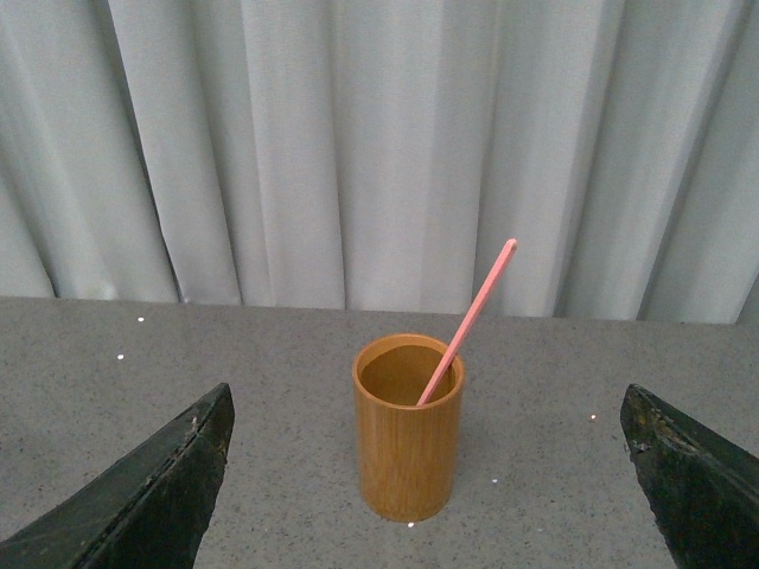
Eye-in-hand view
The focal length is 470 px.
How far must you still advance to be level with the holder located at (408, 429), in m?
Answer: The forward distance from the fingertips along the approach axis to the holder is 0.155 m.
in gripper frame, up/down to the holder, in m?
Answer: According to the wrist camera, the holder sits relative to the claw's center line at 0.174 m down.
